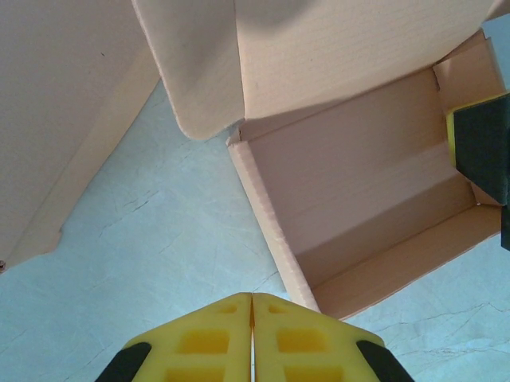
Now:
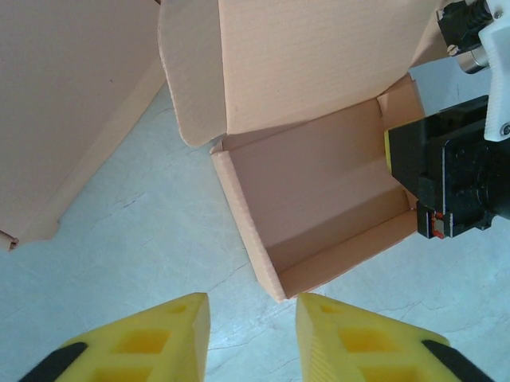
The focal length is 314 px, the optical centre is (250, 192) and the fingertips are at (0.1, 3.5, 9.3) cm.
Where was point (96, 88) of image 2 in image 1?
[83, 64]
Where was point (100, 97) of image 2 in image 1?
[89, 76]
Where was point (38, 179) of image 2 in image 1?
[20, 185]
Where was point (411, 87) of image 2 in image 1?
[485, 47]
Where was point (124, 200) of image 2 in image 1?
[135, 201]
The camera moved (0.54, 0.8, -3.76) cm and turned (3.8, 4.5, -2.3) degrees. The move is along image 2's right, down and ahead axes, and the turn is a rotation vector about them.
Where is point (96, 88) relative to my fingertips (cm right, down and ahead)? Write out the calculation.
Match in image 1: (83, 64)
Lens distortion: small
Without the rotation = (83, 64) rotated by (-3.8, -4.5, 2.3) degrees = (60, 75)
Parallax in x = 60 − 96 = -36 px
Pixels from centre = 60 − 250 = -190 px
Depth = (focal length × move right − pixels from centre × move ahead) ÷ parallax = (314 × 0.54 − (-190) × (-3.76)) ÷ (-36) = (169.56 − 714.4) ÷ (-36) = -544.84 ÷ (-36) = 15.1 cm
Right of the camera = (x − centre x) × depth ÷ focal length = (96 − 250) × 15.1 ÷ 314 = -7.4 cm
Down from the camera = (y − centre y) × depth ÷ focal length = (88 − 192) × 15.1 ÷ 314 = -5.0 cm
From the fingertips = (right, down, depth) − fingertips = (-7.4, -5.0, 15.1) − (0.1, 3.5, 9.3) = (-7.5, -8.5, 5.8) cm
Is that point where the fingertips would close? no
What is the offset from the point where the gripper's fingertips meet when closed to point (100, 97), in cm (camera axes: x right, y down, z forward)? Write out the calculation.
Match in image 1: (89, 76)
Lens distortion: small
Without the rotation = (89, 76) rotated by (-3.8, -4.5, 2.3) degrees = (65, 88)
Parallax in x = 65 − 100 = -35 px
Pixels from centre = 65 − 250 = -185 px
Depth = (focal length × move right − pixels from centre × move ahead) ÷ parallax = (314 × 0.54 − (-185) × (-3.76)) ÷ (-35) = (169.56 − 695.6) ÷ (-35) = -526.04 ÷ (-35) = 15.0 cm
Right of the camera = (x − centre x) × depth ÷ focal length = (100 − 250) × 15.0 ÷ 314 = -7.2 cm
Down from the camera = (y − centre y) × depth ÷ focal length = (97 − 192) × 15.0 ÷ 314 = -4.5 cm
From the fingertips = (right, down, depth) − fingertips = (-7.2, -4.5, 15.0) − (0.1, 3.5, 9.3) = (-7.3, -8.0, 5.7) cm
Is that point where the fingertips would close? no
